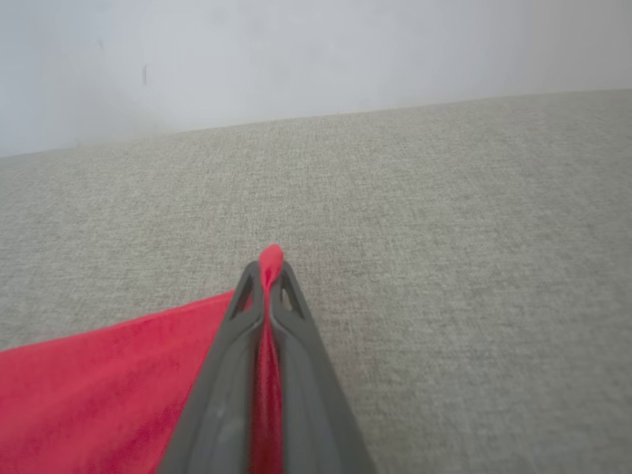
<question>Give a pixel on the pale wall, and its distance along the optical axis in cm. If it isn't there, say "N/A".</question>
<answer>253,59, 34.3cm</answer>
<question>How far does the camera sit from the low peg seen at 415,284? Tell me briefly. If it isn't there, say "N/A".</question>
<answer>N/A</answer>
